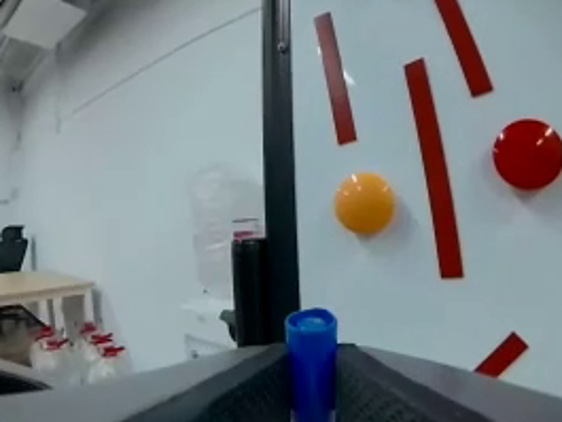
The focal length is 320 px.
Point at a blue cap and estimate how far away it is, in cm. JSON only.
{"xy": [312, 331], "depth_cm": 10.0}
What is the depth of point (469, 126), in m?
0.136
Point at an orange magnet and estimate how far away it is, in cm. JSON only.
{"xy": [363, 204], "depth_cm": 14.8}
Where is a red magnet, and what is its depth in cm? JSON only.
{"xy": [529, 151], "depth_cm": 11.6}
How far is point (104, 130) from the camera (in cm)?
204.4
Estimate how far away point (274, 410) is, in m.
0.094
